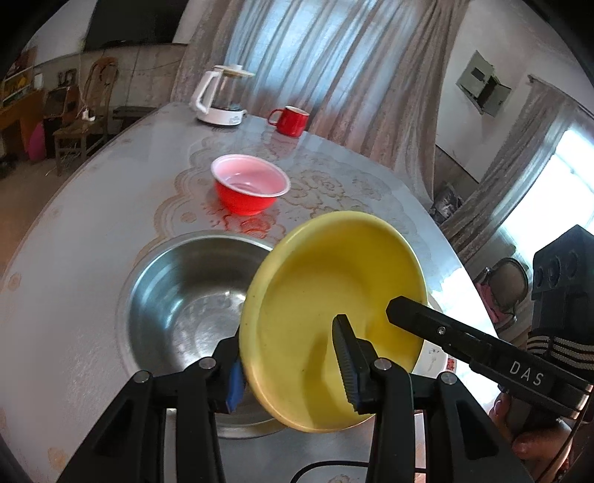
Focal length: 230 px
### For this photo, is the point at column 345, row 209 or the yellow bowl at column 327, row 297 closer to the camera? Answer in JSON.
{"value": "yellow bowl at column 327, row 297"}

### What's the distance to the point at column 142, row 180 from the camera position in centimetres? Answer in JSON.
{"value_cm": 27.7}

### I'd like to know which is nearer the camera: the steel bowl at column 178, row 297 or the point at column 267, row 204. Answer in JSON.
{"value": "steel bowl at column 178, row 297"}

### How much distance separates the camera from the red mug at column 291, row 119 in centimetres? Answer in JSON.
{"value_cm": 58.9}

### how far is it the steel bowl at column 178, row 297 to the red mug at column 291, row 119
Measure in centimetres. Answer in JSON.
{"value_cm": 61.5}

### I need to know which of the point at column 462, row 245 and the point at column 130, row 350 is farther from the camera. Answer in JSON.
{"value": "point at column 462, row 245"}

